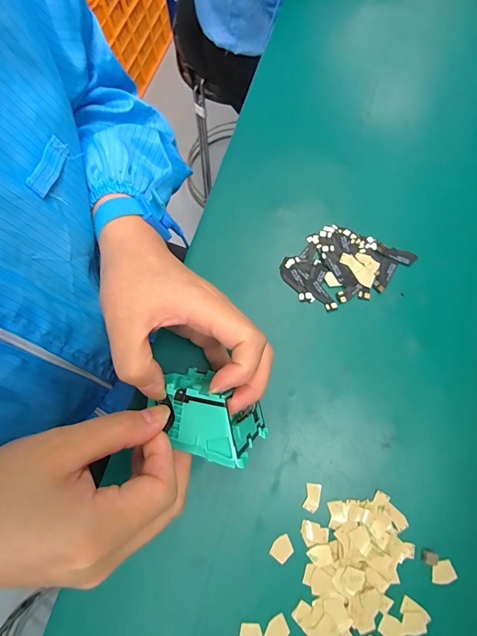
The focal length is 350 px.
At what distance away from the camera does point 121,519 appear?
0.160 metres

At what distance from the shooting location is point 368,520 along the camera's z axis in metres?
0.260

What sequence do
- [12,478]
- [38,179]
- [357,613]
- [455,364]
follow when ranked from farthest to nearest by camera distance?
[455,364] > [357,613] > [38,179] > [12,478]

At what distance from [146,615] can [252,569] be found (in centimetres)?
8.8

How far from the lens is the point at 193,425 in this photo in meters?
0.214

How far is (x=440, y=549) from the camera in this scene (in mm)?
258

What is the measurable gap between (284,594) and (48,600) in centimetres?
95.0

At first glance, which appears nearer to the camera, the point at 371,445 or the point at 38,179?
the point at 38,179

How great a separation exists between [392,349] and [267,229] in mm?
156

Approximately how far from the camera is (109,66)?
0.976 ft

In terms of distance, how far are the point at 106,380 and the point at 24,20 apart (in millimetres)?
239

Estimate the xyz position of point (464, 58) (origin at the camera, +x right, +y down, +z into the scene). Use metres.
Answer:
(0.267, -0.306, 0.410)

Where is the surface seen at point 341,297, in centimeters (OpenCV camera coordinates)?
(9.2, -1.9, 31.1)

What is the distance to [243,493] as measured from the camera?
0.875 ft

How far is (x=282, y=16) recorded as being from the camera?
0.436 m

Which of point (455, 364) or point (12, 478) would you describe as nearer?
point (12, 478)

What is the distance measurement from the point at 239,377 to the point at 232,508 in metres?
0.127

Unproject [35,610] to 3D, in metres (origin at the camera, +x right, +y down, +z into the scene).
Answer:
(-0.500, 0.722, 0.856)

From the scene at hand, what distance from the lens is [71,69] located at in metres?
0.230

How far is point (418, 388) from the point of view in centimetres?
28.8

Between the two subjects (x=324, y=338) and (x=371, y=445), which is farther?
(x=324, y=338)

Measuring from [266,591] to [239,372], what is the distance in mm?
175

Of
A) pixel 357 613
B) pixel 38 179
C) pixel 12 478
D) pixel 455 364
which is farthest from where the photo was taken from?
pixel 455 364
